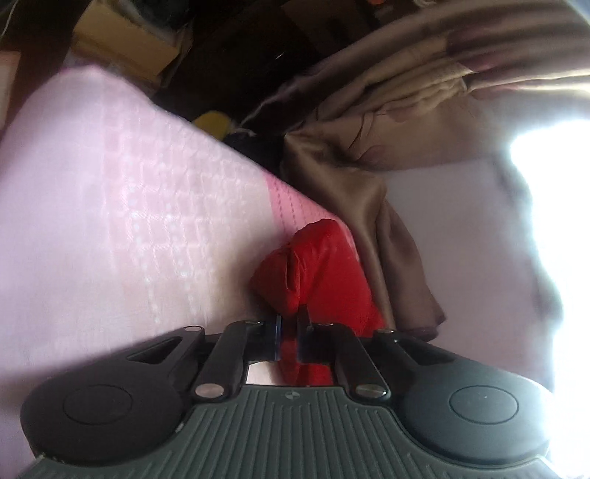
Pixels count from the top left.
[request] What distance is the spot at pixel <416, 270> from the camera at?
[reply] 508 millimetres
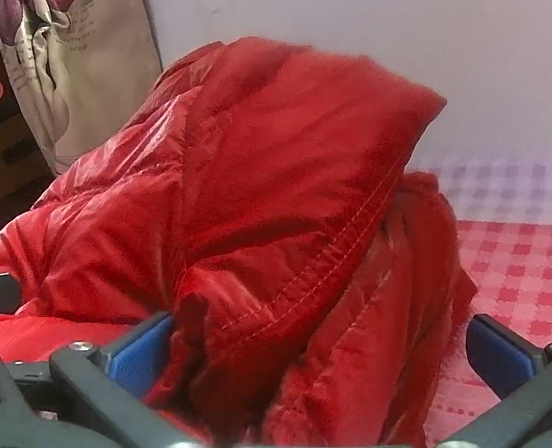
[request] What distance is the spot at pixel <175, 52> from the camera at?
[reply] 620 millimetres
